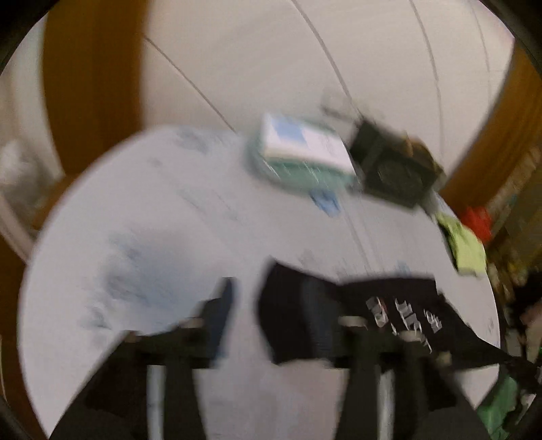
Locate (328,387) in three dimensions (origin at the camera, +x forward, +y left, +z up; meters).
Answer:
(0.222, -0.086, -0.223)

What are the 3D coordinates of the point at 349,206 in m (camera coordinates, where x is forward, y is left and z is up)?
(0.468, -0.194, 0.055)

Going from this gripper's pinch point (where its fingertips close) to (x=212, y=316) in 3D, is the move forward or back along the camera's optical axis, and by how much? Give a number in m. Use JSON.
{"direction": "back", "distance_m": 0.050}

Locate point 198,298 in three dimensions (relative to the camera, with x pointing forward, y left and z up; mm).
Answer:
(269, 97, -96)

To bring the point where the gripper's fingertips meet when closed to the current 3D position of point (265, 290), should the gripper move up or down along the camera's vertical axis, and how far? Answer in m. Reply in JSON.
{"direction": "down", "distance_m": 0.054}

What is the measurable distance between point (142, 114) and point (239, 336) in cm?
70.7

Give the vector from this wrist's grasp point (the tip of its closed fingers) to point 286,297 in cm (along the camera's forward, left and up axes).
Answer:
(15.6, -2.6, -6.3)

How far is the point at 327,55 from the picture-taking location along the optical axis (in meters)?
0.456

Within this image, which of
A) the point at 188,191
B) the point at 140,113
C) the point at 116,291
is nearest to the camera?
the point at 116,291

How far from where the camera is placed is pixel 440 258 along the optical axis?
0.446m

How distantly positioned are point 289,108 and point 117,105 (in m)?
0.561

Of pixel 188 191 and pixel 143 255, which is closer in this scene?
pixel 143 255

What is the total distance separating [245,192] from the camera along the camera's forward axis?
16.38 inches

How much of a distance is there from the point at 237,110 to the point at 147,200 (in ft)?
1.472

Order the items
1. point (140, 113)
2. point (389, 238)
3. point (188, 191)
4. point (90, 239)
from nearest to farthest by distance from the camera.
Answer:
1. point (90, 239)
2. point (188, 191)
3. point (389, 238)
4. point (140, 113)

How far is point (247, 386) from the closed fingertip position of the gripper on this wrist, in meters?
0.185

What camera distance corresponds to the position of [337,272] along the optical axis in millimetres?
347

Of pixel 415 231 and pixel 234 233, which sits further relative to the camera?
pixel 415 231

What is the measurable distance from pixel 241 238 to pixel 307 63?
57.3cm

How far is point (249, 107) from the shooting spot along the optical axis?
1.980 ft

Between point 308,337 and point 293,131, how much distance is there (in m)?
0.376

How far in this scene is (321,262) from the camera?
1.159 feet

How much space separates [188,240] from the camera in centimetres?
32.2

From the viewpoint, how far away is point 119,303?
22.9cm

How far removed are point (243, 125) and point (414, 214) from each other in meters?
0.644

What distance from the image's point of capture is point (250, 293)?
0.959 feet

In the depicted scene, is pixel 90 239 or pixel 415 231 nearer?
pixel 90 239
